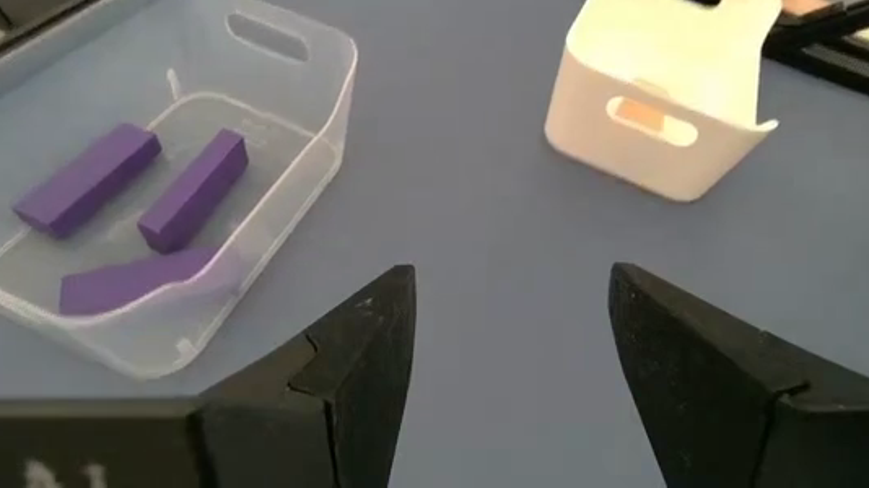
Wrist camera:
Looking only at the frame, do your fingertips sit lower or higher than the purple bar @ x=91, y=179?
lower
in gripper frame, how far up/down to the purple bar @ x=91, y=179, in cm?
3.0 down
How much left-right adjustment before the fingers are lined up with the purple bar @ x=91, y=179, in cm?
21.0 to the left
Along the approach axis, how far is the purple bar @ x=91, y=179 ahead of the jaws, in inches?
6.7
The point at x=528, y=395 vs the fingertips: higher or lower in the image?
lower
